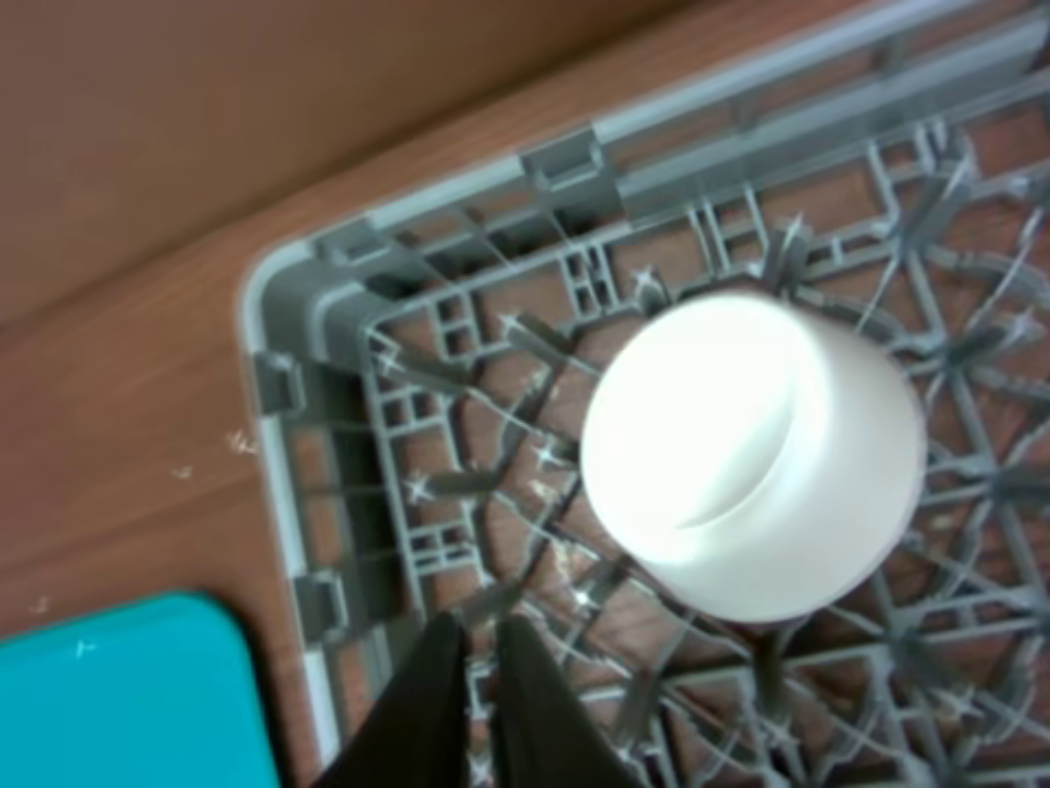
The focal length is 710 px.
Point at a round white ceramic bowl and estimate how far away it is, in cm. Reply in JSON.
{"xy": [753, 438], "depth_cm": 23.6}
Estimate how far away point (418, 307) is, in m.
0.37
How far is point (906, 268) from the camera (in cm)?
30.2
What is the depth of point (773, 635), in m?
0.30
